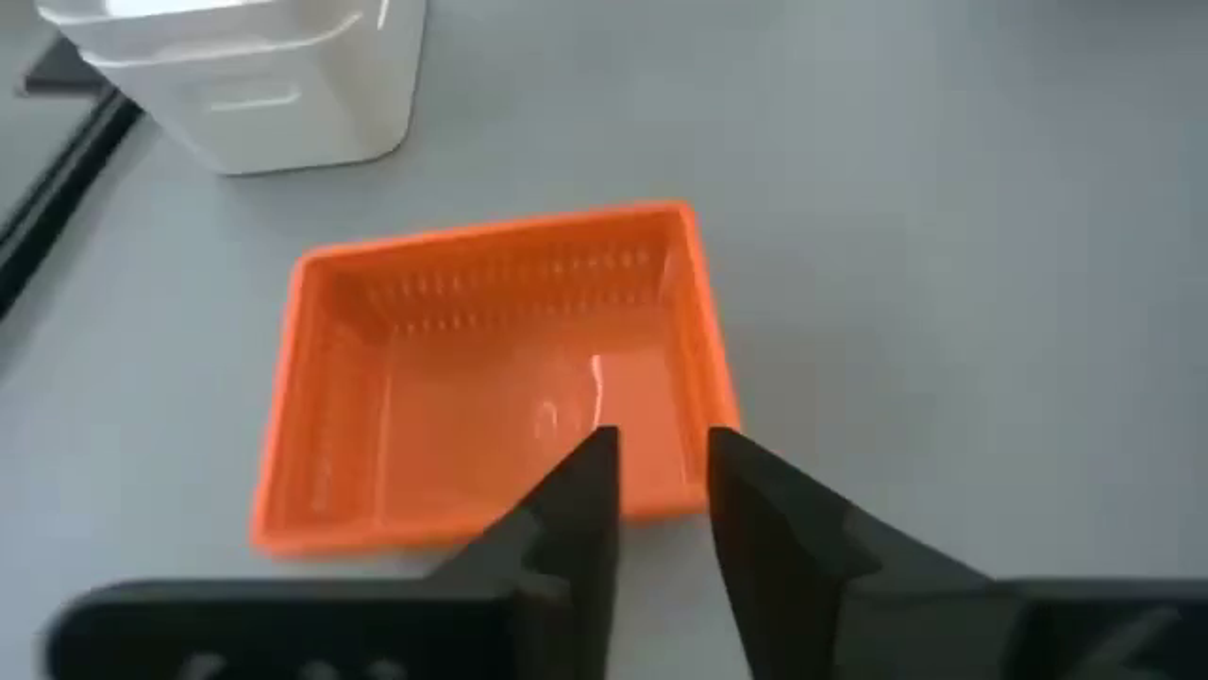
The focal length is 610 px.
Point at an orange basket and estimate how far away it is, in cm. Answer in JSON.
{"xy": [484, 339], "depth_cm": 28.6}
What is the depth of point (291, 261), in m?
0.32
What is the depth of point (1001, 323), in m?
0.27
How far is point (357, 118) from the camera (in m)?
0.33
